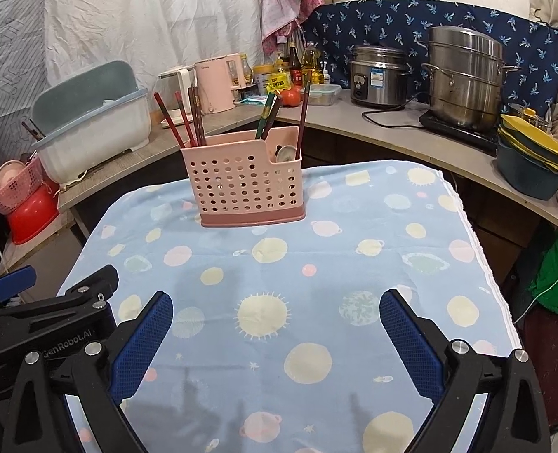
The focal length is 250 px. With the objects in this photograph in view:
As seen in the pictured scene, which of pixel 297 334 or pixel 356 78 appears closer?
pixel 297 334

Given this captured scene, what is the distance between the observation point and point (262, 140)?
0.35 m

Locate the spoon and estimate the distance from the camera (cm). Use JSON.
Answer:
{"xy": [285, 153], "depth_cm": 41.3}

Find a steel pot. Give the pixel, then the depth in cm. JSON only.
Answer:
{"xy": [462, 82], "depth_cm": 50.6}

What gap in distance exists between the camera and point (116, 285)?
0.15 m

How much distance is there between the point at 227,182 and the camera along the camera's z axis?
1.284ft

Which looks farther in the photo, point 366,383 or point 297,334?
point 297,334

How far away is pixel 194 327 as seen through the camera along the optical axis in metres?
0.29

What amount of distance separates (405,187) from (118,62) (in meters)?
0.92

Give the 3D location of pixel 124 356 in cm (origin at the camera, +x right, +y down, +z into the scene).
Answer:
(-5.1, 4.3, 6.5)

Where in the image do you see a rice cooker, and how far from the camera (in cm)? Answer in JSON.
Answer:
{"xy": [378, 76], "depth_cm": 79.4}

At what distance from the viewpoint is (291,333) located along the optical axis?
0.910 feet

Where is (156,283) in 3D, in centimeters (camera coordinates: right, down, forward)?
(-18.7, 8.7, 35.3)

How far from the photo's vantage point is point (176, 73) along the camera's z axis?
0.76 metres

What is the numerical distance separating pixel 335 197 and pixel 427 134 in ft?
1.55

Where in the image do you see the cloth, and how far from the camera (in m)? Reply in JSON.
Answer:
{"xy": [357, 276], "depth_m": 0.323}

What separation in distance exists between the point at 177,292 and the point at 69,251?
0.55 metres

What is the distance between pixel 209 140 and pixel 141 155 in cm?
38.5

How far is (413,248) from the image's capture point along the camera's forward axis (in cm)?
34.0

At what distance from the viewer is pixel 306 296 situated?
31.4 cm

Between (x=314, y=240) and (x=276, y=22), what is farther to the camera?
(x=276, y=22)

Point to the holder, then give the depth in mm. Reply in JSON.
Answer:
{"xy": [246, 181], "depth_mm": 389}
